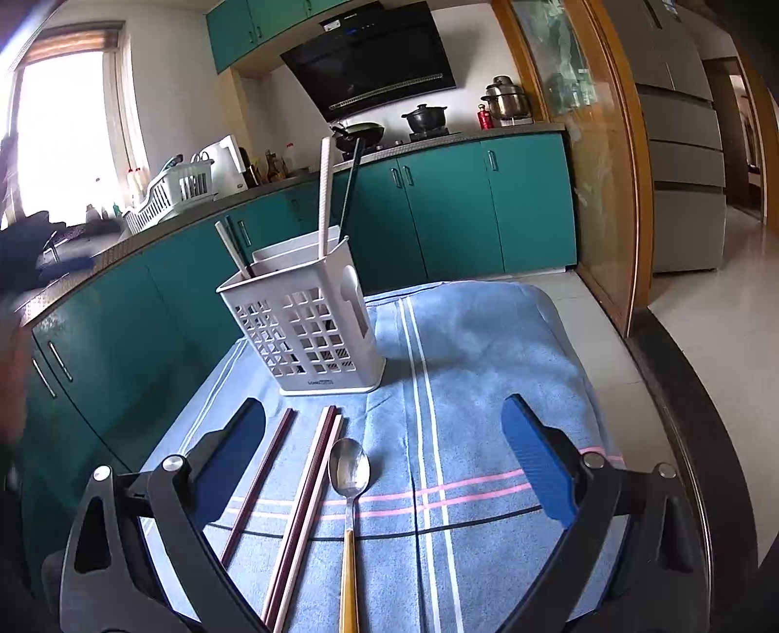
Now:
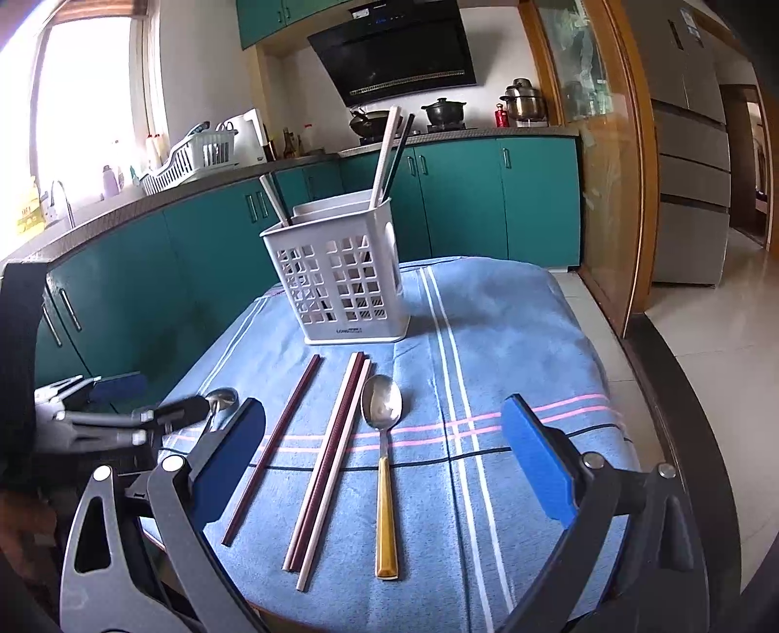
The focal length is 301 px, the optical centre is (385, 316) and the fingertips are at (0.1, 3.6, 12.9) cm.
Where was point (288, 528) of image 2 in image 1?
[261, 593]
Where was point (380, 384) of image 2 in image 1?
[347, 450]
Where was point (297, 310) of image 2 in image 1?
[266, 363]
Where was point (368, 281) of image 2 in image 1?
[330, 334]
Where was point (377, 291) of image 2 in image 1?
[340, 344]
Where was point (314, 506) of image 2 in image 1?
[284, 574]
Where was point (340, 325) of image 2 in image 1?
[310, 377]
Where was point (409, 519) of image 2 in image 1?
[372, 594]
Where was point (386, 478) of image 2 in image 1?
[350, 552]
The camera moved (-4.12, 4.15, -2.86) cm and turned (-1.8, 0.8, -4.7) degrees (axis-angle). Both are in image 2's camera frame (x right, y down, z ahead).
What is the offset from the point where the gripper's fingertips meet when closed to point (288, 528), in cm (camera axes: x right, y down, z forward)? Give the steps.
Same point in image 1: (261, 593)
Lens distortion: too large to triangulate
Estimated depth: about 17.0 cm
Right of the camera: about -7.0 cm
Down from the camera: about 15.4 cm
Offset = (right, down, depth) - fingertips = (-7.0, 15.4, 17.0) - (0.1, 3.6, 12.9) = (-7.1, 11.8, 4.1) cm
Would closing now pinch that exact spot? no
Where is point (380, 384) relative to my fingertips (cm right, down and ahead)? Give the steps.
Same point in image 1: (347, 450)
Lens distortion: too large to triangulate
Estimated depth: about 26.8 cm
Right of the camera: about -0.4 cm
Down from the camera: about 6.2 cm
Offset = (right, down, depth) - fingertips = (-0.4, 6.2, 26.8) - (0.1, 3.6, 12.9) = (-0.5, 2.6, 13.9) cm
Would closing now pinch that exact spot? no
